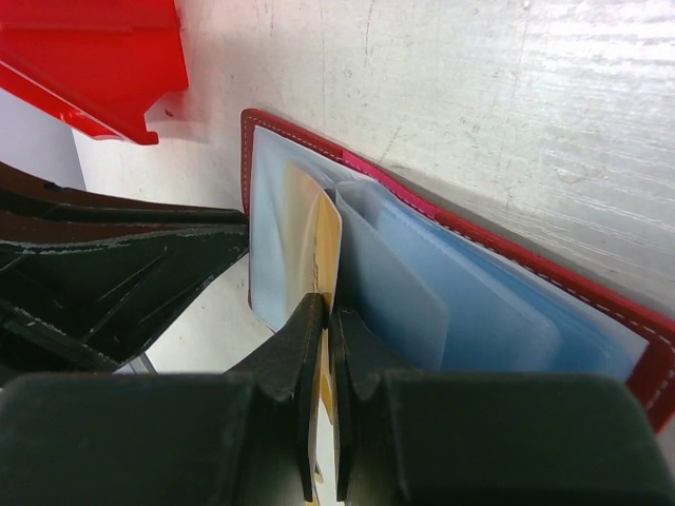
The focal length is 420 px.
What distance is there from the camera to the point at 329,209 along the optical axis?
0.130 m

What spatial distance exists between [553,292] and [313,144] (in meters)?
0.089

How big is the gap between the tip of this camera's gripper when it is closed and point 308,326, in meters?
0.039

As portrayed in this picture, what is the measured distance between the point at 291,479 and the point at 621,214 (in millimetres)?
74

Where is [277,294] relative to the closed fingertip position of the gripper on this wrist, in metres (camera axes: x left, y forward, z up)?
(0.023, 0.036, 0.000)

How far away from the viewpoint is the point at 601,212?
7.9 centimetres

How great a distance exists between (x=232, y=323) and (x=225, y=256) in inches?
3.20

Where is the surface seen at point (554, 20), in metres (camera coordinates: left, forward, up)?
(-0.041, 0.077, 0.043)

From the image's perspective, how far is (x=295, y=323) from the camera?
0.112 meters

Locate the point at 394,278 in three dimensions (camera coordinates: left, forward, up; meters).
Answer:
(-0.018, 0.124, -0.008)

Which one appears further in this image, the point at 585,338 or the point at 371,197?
the point at 371,197

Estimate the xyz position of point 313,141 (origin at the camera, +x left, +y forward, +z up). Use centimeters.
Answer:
(0.7, 14.2, 3.7)

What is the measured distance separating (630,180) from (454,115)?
40mm

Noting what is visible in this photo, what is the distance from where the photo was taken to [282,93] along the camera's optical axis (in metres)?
0.151

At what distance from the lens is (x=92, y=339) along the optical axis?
168mm

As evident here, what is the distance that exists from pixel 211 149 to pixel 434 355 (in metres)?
0.156

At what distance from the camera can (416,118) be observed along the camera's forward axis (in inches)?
4.24

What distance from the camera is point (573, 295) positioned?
85mm

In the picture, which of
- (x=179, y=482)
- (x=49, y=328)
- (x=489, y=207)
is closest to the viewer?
(x=179, y=482)

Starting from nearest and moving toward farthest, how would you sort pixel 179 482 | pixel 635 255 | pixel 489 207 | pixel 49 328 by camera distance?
pixel 179 482
pixel 635 255
pixel 489 207
pixel 49 328

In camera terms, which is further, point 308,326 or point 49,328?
point 49,328

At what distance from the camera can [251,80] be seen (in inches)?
6.49

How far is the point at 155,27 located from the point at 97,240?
0.107 meters

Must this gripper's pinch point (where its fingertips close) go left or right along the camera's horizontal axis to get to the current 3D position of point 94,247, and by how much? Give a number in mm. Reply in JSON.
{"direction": "left", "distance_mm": 88}

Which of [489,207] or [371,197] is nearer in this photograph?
[489,207]

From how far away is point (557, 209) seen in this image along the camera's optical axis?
85 mm

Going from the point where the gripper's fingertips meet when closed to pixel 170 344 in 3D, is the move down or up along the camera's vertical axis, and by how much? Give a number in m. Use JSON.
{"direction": "down", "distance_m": 0.076}
